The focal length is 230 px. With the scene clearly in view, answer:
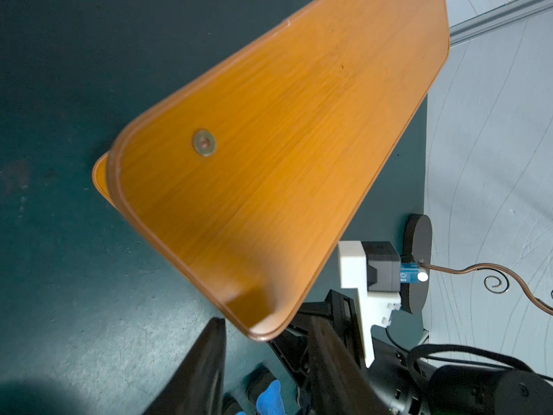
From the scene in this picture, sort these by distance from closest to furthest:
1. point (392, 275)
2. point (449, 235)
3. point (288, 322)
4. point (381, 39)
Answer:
point (288, 322), point (381, 39), point (392, 275), point (449, 235)

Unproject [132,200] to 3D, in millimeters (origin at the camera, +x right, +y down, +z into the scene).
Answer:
(-41, -2, 65)

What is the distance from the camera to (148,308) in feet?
0.644

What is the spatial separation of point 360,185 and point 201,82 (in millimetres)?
99

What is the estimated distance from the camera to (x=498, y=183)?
520 millimetres

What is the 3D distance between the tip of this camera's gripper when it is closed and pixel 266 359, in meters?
0.227

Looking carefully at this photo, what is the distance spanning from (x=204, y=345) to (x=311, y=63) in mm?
118

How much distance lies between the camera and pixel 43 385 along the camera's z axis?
156mm

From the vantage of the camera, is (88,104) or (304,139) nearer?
(304,139)

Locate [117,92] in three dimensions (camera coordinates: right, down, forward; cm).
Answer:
(-12.1, -8.2, 16.9)

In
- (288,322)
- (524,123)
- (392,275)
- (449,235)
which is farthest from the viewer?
(449,235)

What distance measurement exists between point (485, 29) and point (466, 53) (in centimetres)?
4.4

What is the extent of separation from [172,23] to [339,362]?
0.249 m

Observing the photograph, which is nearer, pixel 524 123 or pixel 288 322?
pixel 288 322

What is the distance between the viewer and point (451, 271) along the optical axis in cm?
49.6

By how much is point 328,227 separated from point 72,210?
17.5 cm

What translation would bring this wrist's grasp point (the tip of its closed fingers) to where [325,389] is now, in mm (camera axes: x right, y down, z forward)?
(19, 6, -22)

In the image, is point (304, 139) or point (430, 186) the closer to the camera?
point (304, 139)

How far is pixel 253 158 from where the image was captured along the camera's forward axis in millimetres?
89

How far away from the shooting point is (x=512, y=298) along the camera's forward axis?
1.759ft

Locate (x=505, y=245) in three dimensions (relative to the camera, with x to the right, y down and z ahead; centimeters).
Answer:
(50.3, 7.7, 52.9)

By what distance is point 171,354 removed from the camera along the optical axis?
0.695 ft

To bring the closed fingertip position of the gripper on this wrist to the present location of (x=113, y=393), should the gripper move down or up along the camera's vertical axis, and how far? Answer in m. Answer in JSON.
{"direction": "down", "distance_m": 0.091}

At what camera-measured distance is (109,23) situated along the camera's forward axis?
6.41 inches

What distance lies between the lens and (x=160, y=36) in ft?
0.608

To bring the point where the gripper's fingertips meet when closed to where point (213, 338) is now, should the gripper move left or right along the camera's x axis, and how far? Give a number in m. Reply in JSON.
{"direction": "left", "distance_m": 0.019}

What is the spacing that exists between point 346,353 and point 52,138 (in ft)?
0.676
